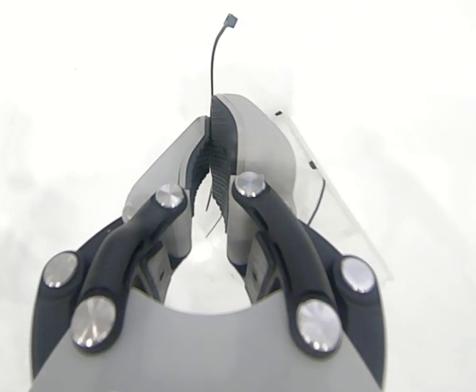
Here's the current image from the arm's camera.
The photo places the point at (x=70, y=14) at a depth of sixteen centimetres.
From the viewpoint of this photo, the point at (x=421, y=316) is twenty-one centimetres away.
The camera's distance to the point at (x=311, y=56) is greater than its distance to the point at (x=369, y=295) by eight centimetres.
